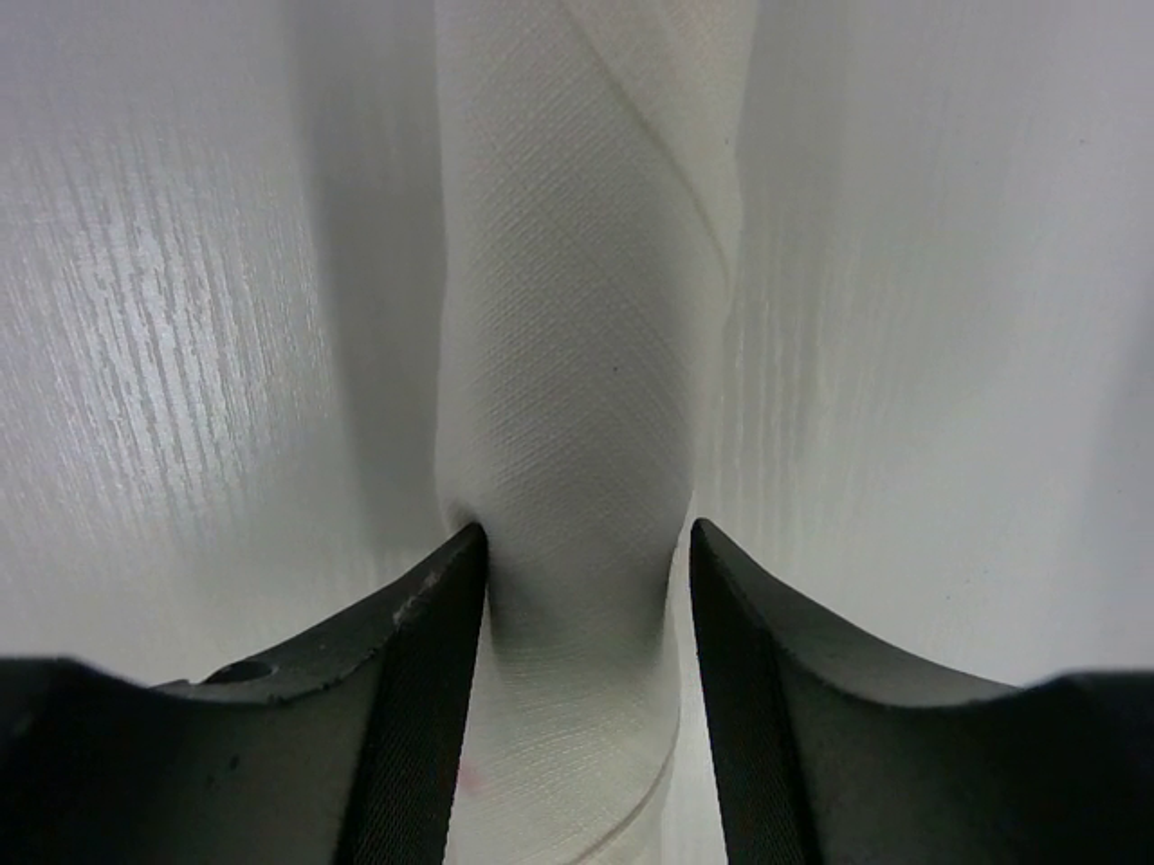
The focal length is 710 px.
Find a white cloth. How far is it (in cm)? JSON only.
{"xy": [590, 112], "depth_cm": 10.5}
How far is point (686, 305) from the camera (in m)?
0.124
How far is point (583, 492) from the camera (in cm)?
12.5
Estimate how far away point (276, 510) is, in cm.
13.4
